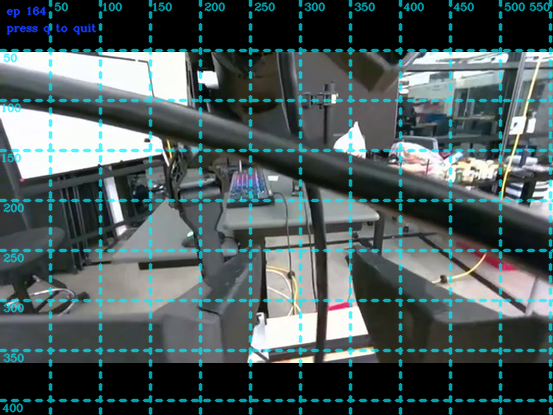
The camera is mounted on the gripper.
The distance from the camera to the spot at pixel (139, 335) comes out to 0.1 ft.
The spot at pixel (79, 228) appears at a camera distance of 7.9 ft.
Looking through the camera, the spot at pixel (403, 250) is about 8.7 ft away.
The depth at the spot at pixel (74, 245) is 7.8 ft.
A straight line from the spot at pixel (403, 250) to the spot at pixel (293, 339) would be 7.5 ft long.
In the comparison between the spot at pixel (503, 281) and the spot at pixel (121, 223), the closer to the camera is the spot at pixel (503, 281).
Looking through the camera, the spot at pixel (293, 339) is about 2.1 ft away.
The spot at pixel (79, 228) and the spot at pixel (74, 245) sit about 0.5 ft from each other.
